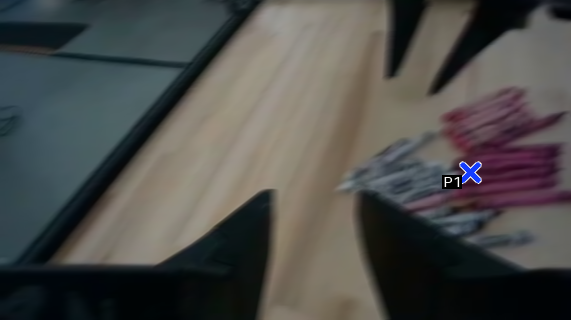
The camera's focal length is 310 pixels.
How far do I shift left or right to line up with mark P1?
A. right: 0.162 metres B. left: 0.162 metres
A
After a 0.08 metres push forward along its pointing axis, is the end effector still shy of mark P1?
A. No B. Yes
B
